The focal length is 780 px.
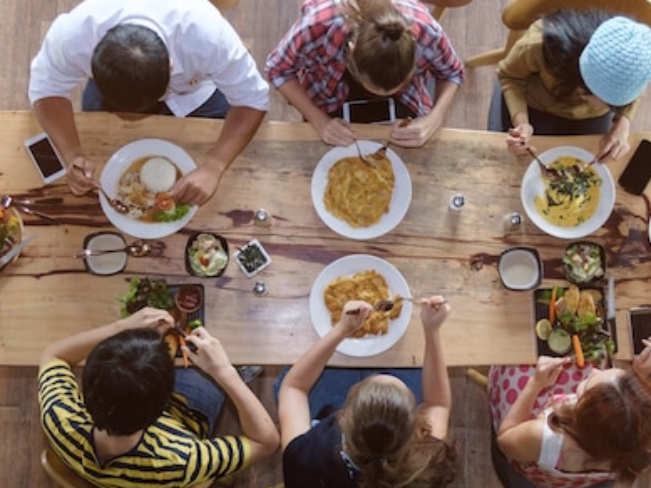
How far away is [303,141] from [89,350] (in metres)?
0.87

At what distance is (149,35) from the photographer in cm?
208

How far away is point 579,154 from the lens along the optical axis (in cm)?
240

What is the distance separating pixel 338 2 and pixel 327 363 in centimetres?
107

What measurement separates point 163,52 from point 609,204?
138cm

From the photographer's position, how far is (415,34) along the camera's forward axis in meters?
2.36

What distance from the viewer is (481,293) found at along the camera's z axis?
7.51 ft

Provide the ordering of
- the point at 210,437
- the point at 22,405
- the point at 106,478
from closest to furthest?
the point at 106,478
the point at 210,437
the point at 22,405

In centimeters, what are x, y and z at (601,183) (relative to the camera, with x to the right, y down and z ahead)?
(84, -19, 237)

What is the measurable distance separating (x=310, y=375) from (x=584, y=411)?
76 centimetres

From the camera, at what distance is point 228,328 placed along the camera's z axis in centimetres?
224

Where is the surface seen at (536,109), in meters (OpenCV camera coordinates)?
(0.74, -0.47, 2.71)

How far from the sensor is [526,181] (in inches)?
92.5

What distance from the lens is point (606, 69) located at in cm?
216

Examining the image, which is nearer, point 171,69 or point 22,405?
point 171,69

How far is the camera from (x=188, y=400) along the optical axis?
251cm

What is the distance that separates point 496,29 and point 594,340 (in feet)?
5.84

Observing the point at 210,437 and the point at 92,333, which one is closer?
the point at 92,333

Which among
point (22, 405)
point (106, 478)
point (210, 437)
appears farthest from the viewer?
point (22, 405)

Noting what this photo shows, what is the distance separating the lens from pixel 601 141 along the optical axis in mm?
2396

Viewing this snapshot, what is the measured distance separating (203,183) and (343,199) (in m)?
0.42

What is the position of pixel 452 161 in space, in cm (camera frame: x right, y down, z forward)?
(39, -25, 237)
